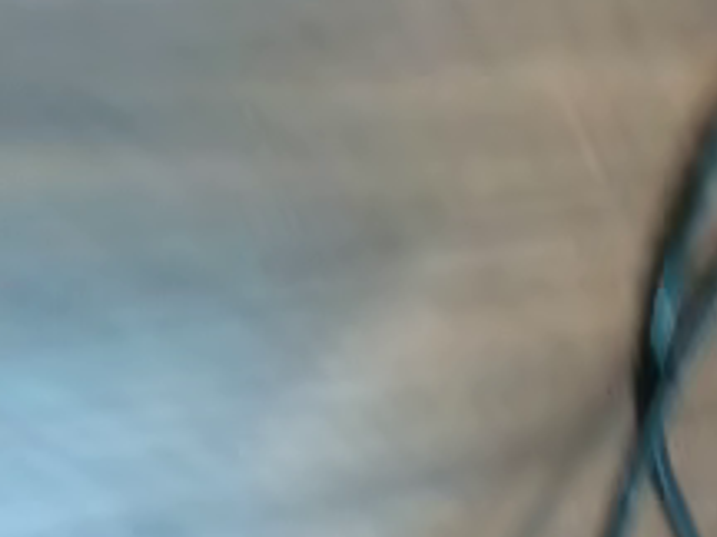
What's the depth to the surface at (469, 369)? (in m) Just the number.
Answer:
0.193
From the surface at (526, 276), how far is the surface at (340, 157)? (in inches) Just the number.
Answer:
1.7
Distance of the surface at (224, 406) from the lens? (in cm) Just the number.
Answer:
17.9
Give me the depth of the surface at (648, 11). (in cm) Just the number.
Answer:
17.2
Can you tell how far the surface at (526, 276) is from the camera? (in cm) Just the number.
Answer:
18.8
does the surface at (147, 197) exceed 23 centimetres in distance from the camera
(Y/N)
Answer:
N.
